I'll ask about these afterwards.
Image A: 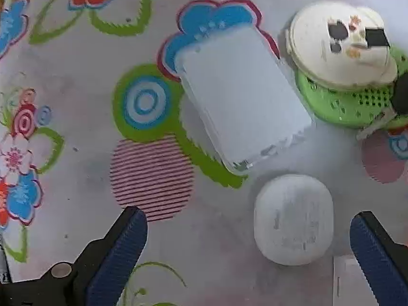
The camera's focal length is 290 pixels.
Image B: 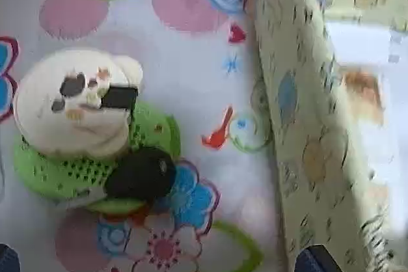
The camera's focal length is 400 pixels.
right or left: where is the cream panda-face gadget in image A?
Right.
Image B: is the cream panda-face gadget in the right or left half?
Left.
